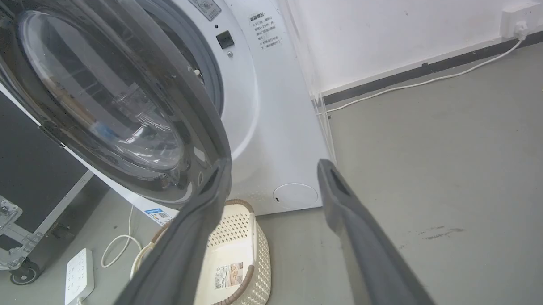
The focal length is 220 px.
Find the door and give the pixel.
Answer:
(94, 83)

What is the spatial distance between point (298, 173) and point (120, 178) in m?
0.41

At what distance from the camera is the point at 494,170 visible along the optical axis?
50.3 centimetres

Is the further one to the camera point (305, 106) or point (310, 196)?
point (310, 196)

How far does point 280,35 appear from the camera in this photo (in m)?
0.31

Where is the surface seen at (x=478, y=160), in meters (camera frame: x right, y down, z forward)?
(0.516, 0.020, 0.537)

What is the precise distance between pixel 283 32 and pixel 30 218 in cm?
123.3

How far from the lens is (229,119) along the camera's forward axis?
43.8 centimetres

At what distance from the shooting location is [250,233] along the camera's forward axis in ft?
1.43

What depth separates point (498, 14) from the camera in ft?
2.29

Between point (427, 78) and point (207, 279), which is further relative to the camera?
point (427, 78)

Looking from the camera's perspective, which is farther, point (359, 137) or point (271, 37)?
point (359, 137)

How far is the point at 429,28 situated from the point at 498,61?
10.94 inches

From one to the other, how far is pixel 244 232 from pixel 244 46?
481 millimetres

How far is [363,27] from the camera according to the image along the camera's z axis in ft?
2.51

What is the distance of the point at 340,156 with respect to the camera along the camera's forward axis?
0.73 meters

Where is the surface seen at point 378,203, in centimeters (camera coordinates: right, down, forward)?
(27.5, 13.1, 56.6)

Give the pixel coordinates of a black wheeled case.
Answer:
[18, 149]

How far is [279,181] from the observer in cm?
52.5

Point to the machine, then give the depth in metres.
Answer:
(273, 128), 0.421 metres
